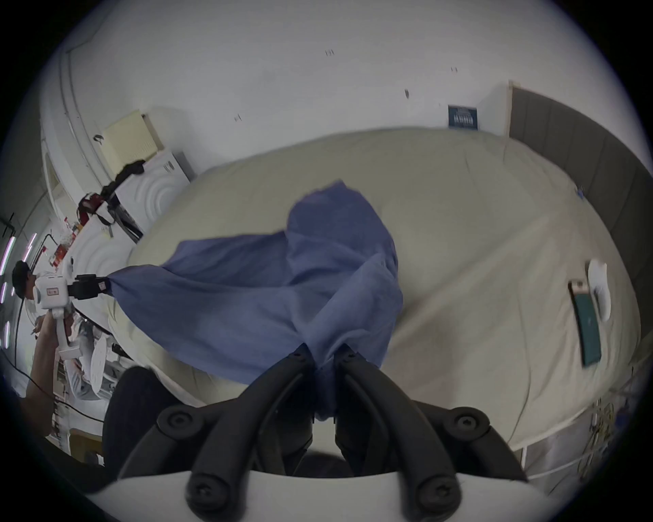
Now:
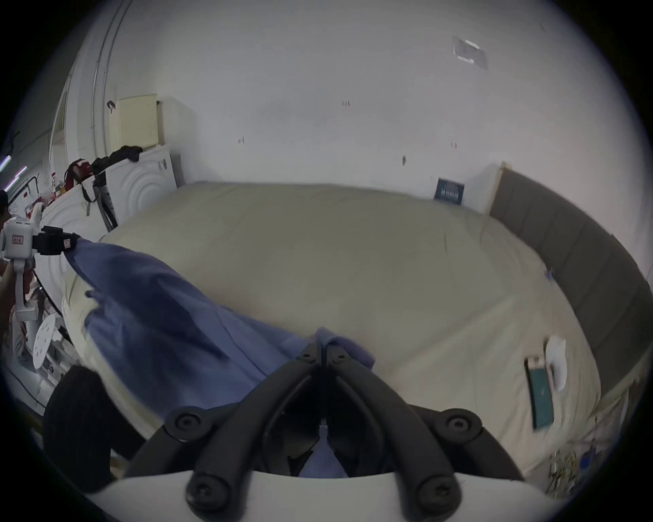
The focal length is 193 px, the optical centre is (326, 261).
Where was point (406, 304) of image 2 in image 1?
[436, 230]
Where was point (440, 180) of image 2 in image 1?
[450, 108]
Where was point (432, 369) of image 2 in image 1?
[473, 294]
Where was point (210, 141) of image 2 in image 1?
[207, 129]
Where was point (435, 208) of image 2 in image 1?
[451, 135]
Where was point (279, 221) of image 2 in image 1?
[294, 178]
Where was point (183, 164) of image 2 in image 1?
[188, 159]
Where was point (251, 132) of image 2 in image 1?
[244, 108]
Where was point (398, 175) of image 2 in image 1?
[405, 110]
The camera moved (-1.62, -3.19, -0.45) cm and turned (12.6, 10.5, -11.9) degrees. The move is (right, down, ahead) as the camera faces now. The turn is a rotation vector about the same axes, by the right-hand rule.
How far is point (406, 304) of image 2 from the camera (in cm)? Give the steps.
Match in image 1: (436, 230)
Lens distortion: too large to triangulate
Depth ≈ 34.9 cm
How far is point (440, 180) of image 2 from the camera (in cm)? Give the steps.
Match in image 1: (450, 108)
Lens distortion: too large to triangulate
Depth ≈ 93.5 cm
